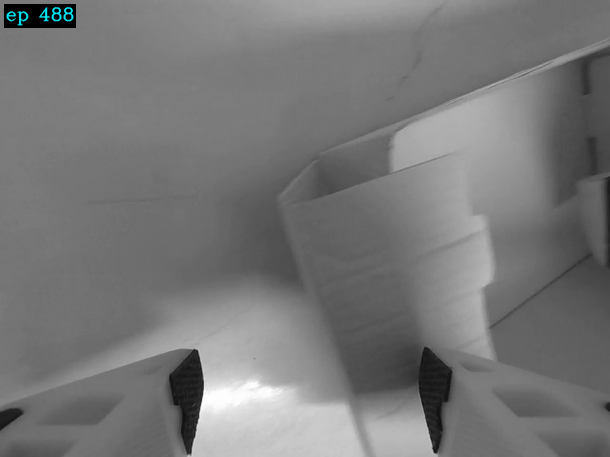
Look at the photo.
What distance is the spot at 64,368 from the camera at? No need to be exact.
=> 10 centimetres
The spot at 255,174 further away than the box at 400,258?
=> yep
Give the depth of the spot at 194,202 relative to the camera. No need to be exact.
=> 11 centimetres
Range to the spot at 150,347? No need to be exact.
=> 11 centimetres
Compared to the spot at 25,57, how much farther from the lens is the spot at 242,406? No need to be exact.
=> 3 centimetres
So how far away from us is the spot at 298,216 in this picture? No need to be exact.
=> 8 centimetres
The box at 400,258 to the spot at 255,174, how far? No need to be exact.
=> 5 centimetres
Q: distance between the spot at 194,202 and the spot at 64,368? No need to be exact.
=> 5 centimetres
